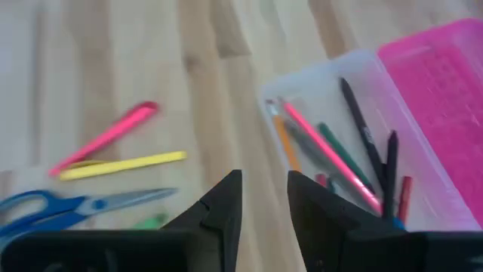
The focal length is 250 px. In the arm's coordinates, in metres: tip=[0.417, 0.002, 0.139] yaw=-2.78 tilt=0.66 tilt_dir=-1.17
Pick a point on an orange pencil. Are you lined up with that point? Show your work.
Orange pencil: at (277, 120)
Where the gripper would land if lowered vertically: (257, 200)
Offset right in the picture: about 0.025 m
Offset up in the picture: about 0.088 m
Picture right, in the arm's axes = (cos(yaw), sin(yaw)) = (cos(-2.78), sin(-2.78)) = (-0.935, -0.354)
Picture up, in the arm's axes = (-sin(yaw), cos(yaw)) = (0.354, -0.935)
Move = offset right * picture right + offset up * picture up = 0.025 * (-0.935, -0.354) + 0.088 * (0.354, -0.935) = (0.008, -0.091) m
Goal = tip + move = (0.417, 0.002) + (0.008, -0.091) = (0.425, -0.089) m
Distance to move = sqrt(0.008^2 + (-0.091)^2) = 0.091 m
Lined up (within 0.02 m)? 0.091 >= 0.02, so no
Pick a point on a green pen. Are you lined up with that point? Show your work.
Green pen: at (324, 131)
Where the gripper would land if lowered vertically: (257, 200)
Offset right in the picture: about 0.075 m
Offset up in the picture: about 0.073 m
Picture right, in the arm's axes = (cos(yaw), sin(yaw)) = (cos(-2.78), sin(-2.78)) = (-0.935, -0.354)
Picture up, in the arm's axes = (-sin(yaw), cos(yaw)) = (0.354, -0.935)
Move = offset right * picture right + offset up * picture up = 0.075 * (-0.935, -0.354) + 0.073 * (0.354, -0.935) = (-0.044, -0.095) m
Goal = tip + move = (0.417, 0.002) + (-0.044, -0.095) = (0.373, -0.093) m
Distance to move = sqrt((-0.044)^2 + (-0.095)^2) = 0.105 m
Lined up (within 0.02 m)? 0.105 >= 0.02, so no
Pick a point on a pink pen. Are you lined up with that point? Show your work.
Pink pen: at (145, 109)
Where the gripper would land if lowered vertically: (257, 200)
Offset right in the picture: about -0.126 m
Offset up in the picture: about 0.099 m
Picture right, in the arm's axes = (cos(yaw), sin(yaw)) = (cos(-2.78), sin(-2.78)) = (-0.935, -0.354)
Picture up, in the arm's axes = (-sin(yaw), cos(yaw)) = (0.354, -0.935)
Move = offset right * picture right + offset up * picture up = -0.126 * (-0.935, -0.354) + 0.099 * (0.354, -0.935) = (0.153, -0.048) m
Goal = tip + move = (0.417, 0.002) + (0.153, -0.048) = (0.570, -0.046) m
Distance to move = sqrt(0.153^2 + (-0.048)^2) = 0.160 m
Lined up (within 0.02 m)? 0.160 >= 0.02, so no
